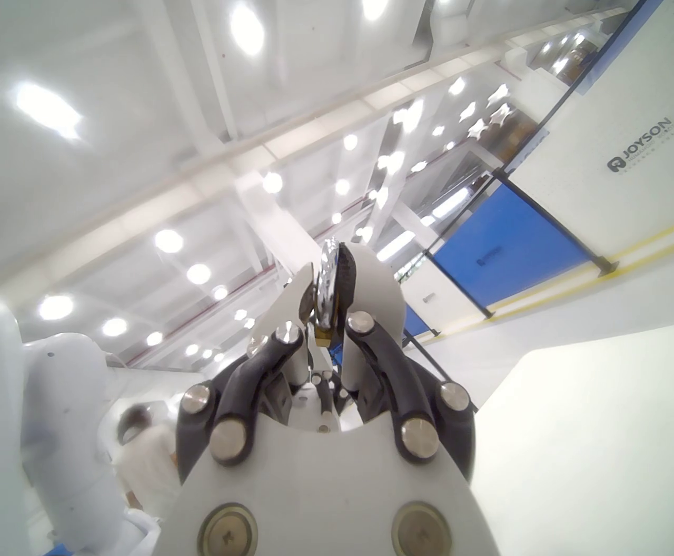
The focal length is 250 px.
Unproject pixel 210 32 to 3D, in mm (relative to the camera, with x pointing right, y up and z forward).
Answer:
(-1311, 2576, 2590)

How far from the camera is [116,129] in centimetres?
273.4

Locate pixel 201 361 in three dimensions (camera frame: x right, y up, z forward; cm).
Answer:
(-367.6, -265.8, 714.2)

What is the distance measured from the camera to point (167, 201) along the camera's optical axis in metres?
3.272

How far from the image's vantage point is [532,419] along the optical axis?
0.431 metres

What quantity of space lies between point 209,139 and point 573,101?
383.3cm

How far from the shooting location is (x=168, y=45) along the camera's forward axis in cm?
244.9

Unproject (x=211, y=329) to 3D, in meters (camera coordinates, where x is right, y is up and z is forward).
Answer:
(-3.098, -1.572, 6.526)

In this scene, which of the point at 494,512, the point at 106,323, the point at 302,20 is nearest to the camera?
the point at 494,512

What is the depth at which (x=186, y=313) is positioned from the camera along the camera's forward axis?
5.696 m

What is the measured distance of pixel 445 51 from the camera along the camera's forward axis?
4.655m

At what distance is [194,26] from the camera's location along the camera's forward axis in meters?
2.493

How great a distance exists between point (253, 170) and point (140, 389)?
5495 millimetres

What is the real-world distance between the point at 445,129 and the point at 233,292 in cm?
642.5

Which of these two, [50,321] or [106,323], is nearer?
[50,321]

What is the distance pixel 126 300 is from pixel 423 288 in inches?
196.83

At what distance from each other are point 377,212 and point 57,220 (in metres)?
5.896

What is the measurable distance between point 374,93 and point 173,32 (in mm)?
2969

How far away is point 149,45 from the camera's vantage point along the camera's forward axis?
7.774ft

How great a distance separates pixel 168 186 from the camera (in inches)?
130.84

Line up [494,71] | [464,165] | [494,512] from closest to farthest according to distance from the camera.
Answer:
[494,512], [494,71], [464,165]

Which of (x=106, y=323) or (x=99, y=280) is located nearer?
(x=99, y=280)
